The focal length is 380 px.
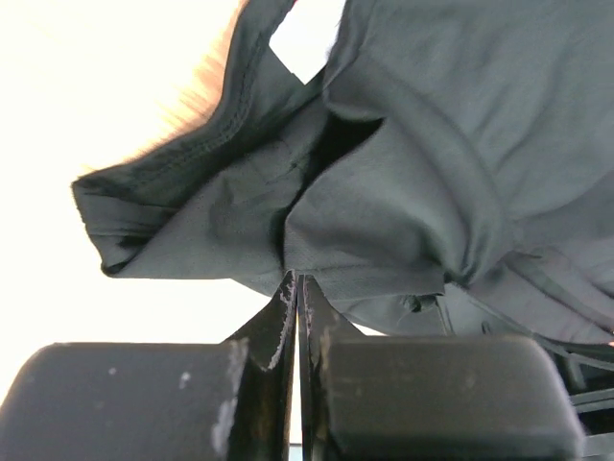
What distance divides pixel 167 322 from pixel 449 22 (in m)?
0.196

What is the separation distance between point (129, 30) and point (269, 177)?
0.221 ft

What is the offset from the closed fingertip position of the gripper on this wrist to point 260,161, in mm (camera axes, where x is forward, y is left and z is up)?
(-1, 15, 46)

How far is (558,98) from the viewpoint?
0.185m

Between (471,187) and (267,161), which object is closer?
(267,161)

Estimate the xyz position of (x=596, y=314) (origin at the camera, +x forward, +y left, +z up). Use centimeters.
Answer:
(39.6, -30.7, -8.7)

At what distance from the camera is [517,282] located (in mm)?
306

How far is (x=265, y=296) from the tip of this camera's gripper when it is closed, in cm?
7.4

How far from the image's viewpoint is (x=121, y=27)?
4.58 inches

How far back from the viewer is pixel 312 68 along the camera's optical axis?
14.3 centimetres

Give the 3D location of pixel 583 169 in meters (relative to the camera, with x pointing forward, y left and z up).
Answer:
(0.221, -0.163, 0.037)

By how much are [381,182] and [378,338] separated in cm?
15.0

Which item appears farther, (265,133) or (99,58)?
(265,133)

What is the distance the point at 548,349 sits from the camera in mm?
223

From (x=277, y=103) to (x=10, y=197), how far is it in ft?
0.344

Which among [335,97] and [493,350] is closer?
[493,350]

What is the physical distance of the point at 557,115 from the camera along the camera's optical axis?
0.631ft

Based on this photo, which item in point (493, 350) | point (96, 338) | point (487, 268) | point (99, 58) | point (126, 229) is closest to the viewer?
point (493, 350)

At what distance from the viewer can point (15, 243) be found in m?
0.149

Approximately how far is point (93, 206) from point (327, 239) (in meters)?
0.103

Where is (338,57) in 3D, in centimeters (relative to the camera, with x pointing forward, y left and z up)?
(14.3, -1.2, 6.7)

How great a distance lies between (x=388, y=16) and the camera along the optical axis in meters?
0.139

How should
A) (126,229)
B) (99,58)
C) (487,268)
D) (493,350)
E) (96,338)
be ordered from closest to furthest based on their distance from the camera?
1. (493,350)
2. (99,58)
3. (126,229)
4. (96,338)
5. (487,268)

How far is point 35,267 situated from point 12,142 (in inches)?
2.27

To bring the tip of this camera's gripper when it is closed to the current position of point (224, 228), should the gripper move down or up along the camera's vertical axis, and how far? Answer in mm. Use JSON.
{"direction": "up", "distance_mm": 20}

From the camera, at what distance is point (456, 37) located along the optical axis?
152mm

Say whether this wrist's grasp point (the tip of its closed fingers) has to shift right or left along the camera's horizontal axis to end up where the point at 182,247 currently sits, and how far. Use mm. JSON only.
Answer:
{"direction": "left", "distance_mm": 45}
